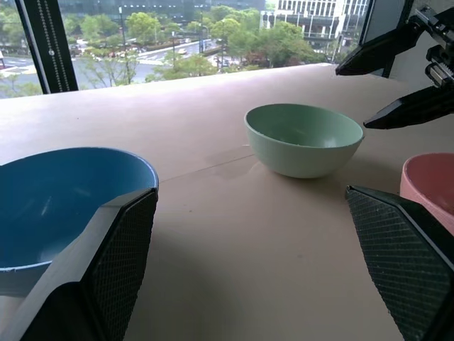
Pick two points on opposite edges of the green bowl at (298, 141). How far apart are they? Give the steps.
True size ≈ 11.0 cm
Endpoints: (248, 136), (357, 147)
Apparent size = sqrt((357 - 248)^2 + (147 - 136)^2) = 110 px
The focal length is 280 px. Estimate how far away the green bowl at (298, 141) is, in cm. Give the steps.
Depth = focal length * true size / apparent size = 280 * 11.0 / 110 = 28.0 cm
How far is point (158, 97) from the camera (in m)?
0.555
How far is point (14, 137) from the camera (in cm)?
38.6
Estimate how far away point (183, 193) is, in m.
0.283
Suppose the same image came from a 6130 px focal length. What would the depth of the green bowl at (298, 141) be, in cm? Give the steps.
Depth = focal length * true size / apparent size = 6130 * 11.0 / 110 = 613.0 cm
